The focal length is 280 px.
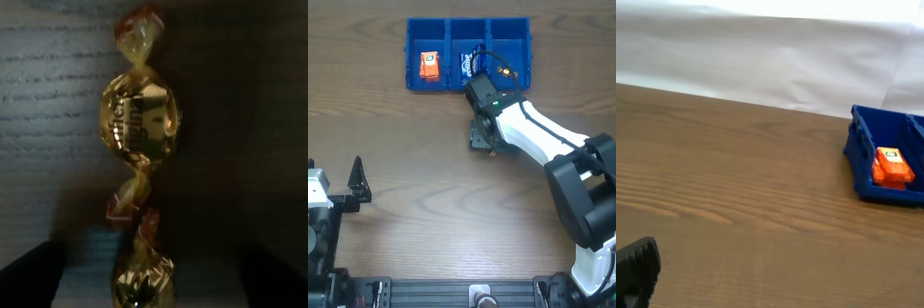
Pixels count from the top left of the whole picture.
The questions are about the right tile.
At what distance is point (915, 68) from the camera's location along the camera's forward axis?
543 mm

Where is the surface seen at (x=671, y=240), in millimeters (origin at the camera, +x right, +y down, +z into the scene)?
(-103, 91, 296)

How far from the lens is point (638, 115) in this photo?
1.682ft

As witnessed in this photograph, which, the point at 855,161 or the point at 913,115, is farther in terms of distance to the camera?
the point at 913,115

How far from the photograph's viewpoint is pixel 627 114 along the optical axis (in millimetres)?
513

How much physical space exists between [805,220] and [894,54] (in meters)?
0.394

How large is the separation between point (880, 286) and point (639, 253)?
0.260 m

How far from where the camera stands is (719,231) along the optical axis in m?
0.312

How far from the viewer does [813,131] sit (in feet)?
1.797

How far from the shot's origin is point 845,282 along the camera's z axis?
10.76 inches

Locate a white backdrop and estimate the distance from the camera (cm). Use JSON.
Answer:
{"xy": [777, 51], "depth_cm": 55.8}

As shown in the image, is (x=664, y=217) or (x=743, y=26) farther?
(x=743, y=26)

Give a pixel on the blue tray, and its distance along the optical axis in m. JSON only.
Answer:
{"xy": [921, 192], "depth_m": 0.355}

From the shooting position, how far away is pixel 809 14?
51.5 centimetres

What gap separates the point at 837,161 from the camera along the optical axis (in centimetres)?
46.4

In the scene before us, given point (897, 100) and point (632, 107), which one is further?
point (897, 100)

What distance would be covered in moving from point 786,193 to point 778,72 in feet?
0.987

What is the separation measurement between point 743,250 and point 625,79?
1.680ft

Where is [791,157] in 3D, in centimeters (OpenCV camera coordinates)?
(3.7, 0.5, 45.8)
